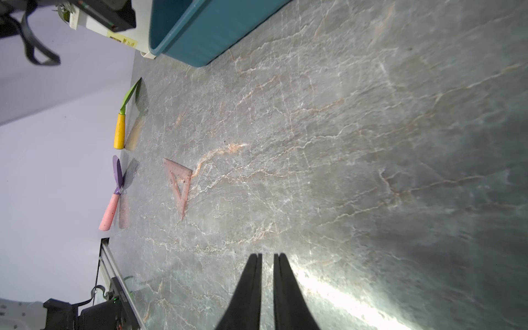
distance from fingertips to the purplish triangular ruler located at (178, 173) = 24.6 cm
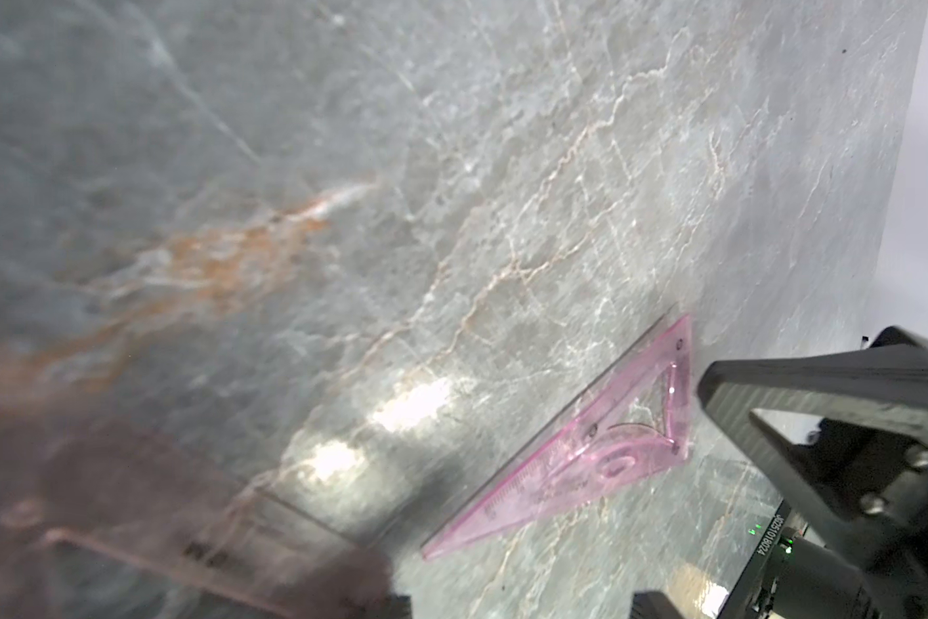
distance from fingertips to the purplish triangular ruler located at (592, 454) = 5.7 cm
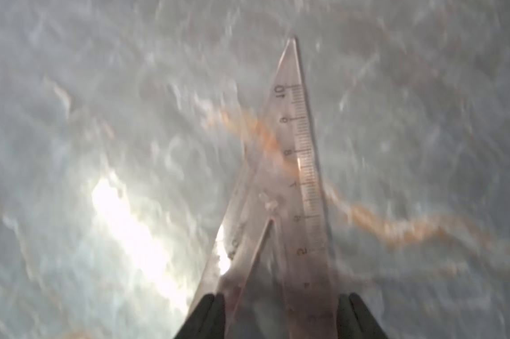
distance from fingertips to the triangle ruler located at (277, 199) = 3.4 cm
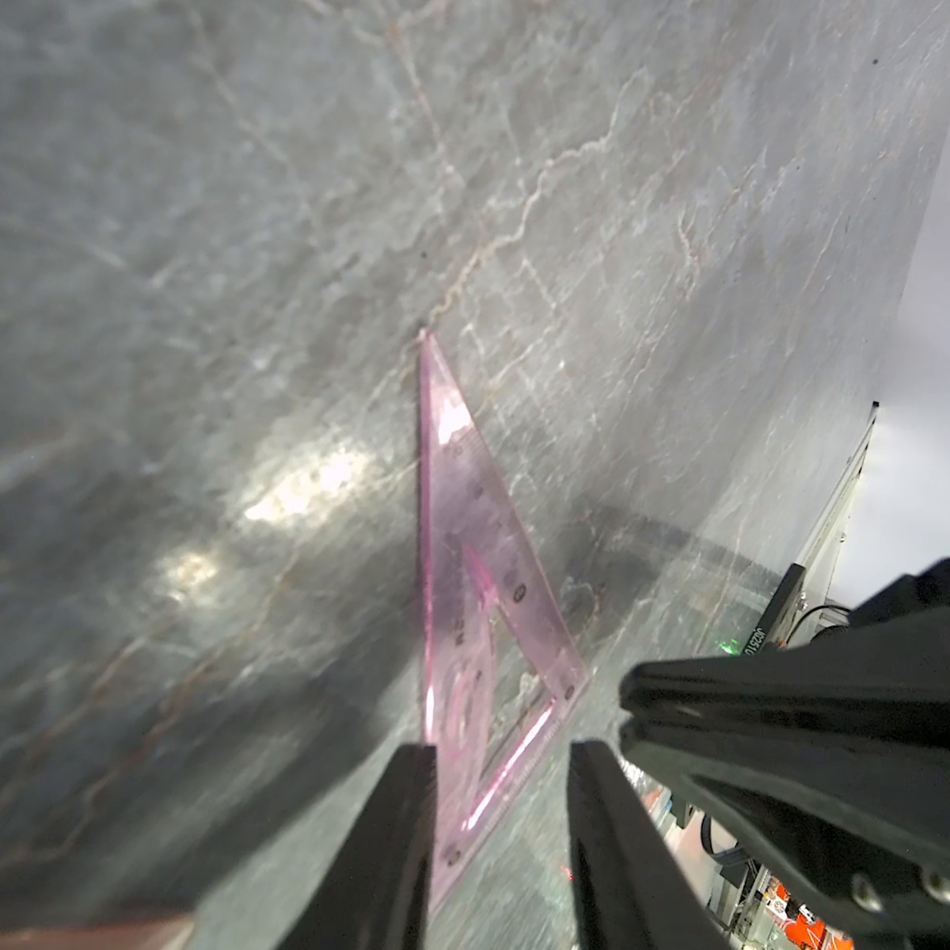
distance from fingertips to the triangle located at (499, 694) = 3.3 cm
